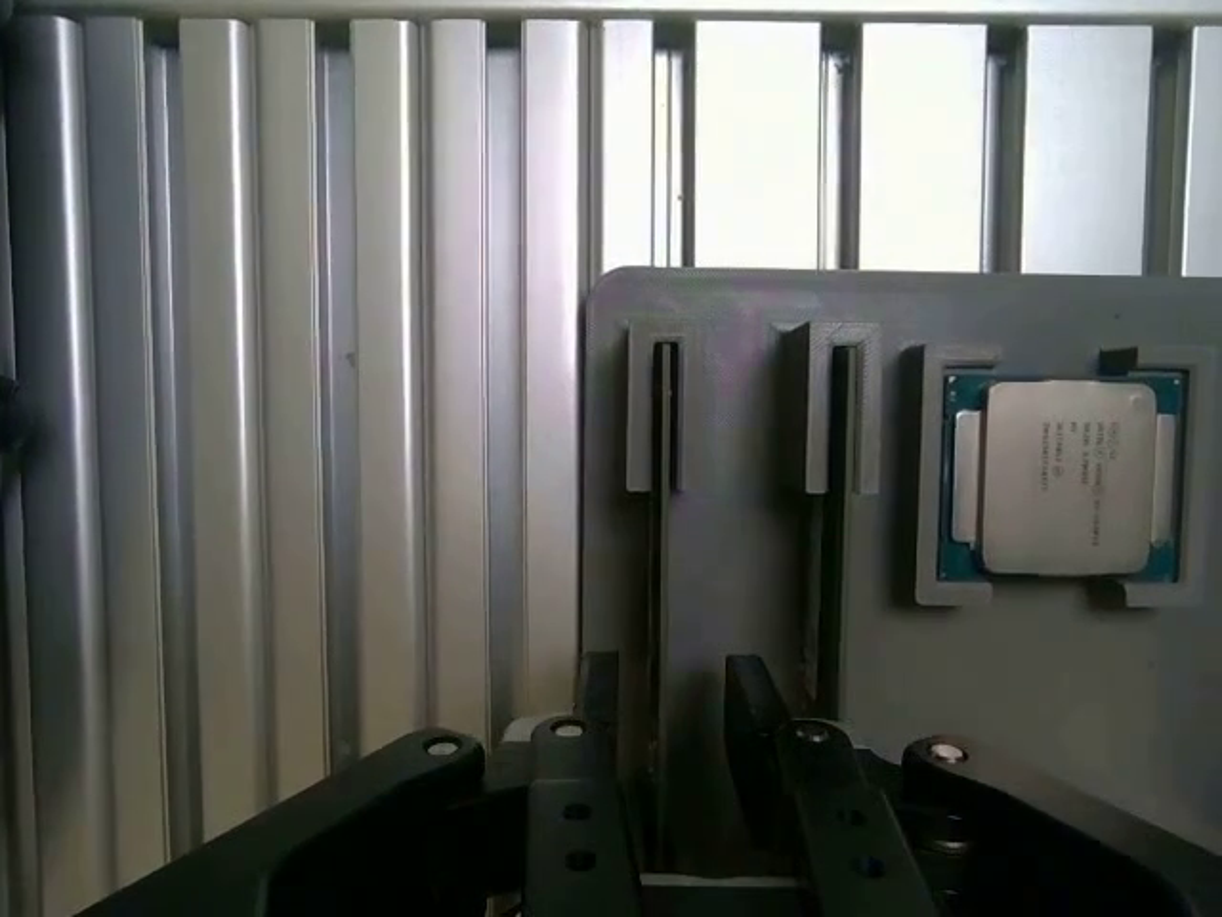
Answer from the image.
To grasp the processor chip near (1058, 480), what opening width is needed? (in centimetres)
Around 3.8 cm, I'd say.
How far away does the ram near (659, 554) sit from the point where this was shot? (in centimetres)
Looks like 16.3 cm.
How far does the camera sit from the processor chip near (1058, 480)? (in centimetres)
Maybe 16.2 cm.
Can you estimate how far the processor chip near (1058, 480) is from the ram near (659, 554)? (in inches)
~3.5 in
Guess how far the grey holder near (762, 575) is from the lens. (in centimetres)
Approximately 17.7 cm.
